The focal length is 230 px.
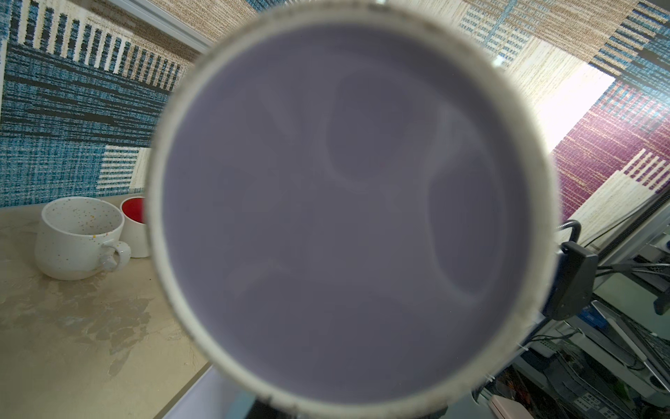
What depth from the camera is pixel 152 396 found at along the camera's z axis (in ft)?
1.016

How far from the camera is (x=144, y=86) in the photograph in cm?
50.2

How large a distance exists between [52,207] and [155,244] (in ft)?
1.406

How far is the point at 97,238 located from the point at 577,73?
100.9 centimetres

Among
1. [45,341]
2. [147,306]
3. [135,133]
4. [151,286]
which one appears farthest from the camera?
[135,133]

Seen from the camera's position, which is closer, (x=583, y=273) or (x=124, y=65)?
(x=583, y=273)

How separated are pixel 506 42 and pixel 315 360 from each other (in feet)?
2.648

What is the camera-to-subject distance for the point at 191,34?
0.466 m

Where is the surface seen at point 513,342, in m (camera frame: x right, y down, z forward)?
(0.075, 0.051, 0.091)

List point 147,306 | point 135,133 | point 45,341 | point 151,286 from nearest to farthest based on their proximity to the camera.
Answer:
point 45,341 < point 147,306 < point 151,286 < point 135,133

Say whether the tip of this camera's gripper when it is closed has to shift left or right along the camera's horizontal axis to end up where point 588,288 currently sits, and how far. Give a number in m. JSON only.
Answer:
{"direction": "right", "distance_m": 0.382}

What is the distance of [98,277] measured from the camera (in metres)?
0.389

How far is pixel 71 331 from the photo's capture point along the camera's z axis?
1.036ft

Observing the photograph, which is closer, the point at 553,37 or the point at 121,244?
the point at 121,244

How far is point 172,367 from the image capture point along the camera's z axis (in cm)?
34.7

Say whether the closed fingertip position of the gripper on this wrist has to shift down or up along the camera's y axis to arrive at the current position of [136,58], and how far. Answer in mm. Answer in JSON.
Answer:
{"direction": "up", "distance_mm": 316}

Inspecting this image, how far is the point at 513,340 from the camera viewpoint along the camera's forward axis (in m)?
0.092

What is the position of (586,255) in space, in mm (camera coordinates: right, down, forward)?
(344, 65, 305)

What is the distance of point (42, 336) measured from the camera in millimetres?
297

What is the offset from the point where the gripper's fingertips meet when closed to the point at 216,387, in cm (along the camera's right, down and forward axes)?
(-15.8, 21.0, 26.0)

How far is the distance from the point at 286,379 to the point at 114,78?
60.7cm

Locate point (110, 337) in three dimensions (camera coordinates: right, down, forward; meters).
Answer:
(-0.300, 0.182, 0.335)

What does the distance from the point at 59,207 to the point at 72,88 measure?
206 millimetres

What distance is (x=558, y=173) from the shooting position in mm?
593

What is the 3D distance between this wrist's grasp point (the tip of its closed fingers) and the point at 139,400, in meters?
0.362

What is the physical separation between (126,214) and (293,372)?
525 mm

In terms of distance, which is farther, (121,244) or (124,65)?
(124,65)
